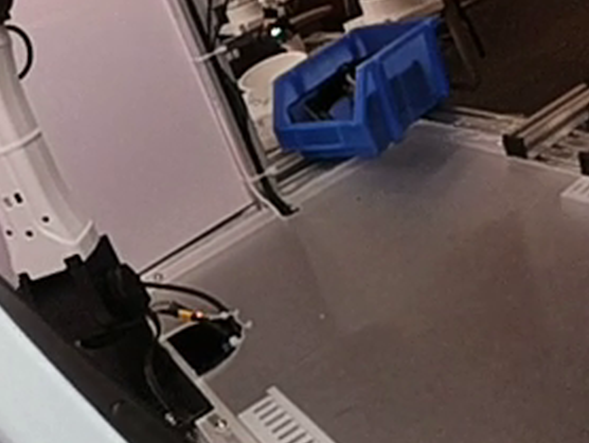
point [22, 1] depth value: 0.701 meters
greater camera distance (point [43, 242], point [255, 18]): point [255, 18]
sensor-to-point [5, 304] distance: 0.093 meters
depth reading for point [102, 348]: 0.571 meters
